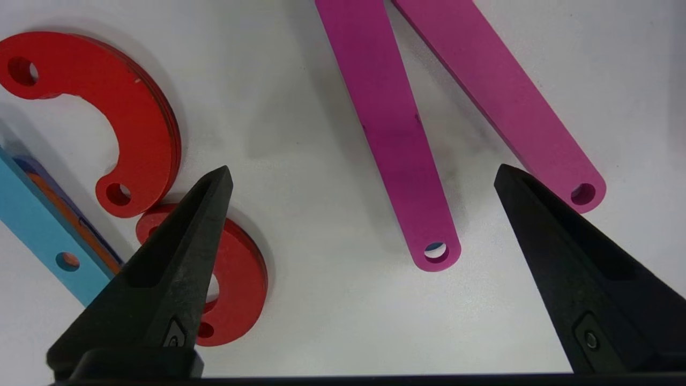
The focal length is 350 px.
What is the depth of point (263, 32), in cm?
11.9
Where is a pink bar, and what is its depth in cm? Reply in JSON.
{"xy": [353, 17], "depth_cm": 10.9}
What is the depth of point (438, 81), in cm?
12.4
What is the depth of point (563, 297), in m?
0.086
